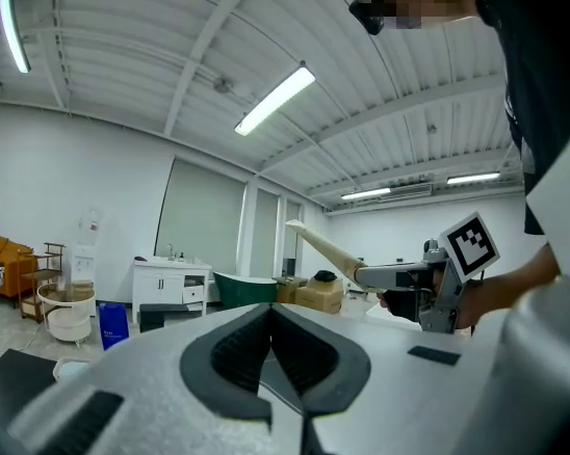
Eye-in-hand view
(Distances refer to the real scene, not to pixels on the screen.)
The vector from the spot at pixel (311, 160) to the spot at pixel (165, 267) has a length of 3.1 m.
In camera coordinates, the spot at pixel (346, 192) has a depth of 4.4 m.
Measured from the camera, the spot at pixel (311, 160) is 3.0 m away.
